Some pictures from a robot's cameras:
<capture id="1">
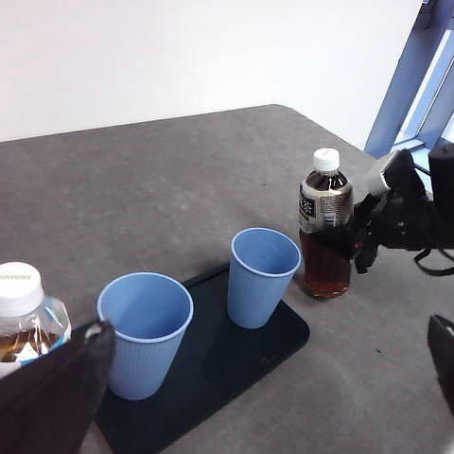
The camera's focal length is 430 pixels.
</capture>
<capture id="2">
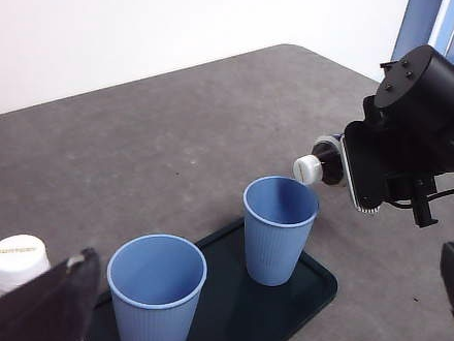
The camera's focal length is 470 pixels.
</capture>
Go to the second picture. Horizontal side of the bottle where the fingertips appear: right
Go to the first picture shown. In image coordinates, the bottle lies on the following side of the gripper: right.
